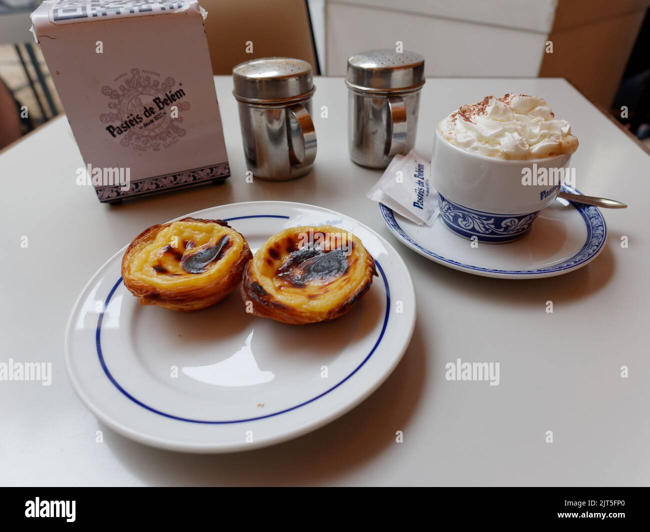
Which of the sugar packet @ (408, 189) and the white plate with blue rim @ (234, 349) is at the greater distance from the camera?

sugar packet

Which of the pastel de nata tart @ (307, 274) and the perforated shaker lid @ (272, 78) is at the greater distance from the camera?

perforated shaker lid

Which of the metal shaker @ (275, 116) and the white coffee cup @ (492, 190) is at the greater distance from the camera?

metal shaker

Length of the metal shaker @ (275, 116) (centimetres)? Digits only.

9.7

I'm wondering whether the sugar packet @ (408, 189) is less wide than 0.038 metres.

No

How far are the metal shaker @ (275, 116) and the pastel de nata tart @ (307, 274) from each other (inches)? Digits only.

6.5

